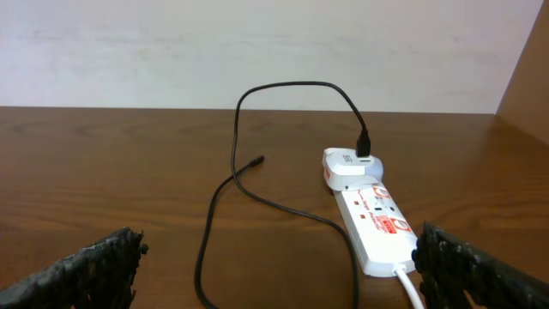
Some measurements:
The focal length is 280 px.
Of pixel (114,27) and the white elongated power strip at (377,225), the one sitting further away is pixel (114,27).
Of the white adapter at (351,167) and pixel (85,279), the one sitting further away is the white adapter at (351,167).
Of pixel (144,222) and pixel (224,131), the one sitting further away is pixel (224,131).
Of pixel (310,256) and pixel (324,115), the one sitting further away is pixel (324,115).
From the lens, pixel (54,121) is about 21.5 inches away.
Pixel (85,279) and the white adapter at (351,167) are 11.8 inches apart.
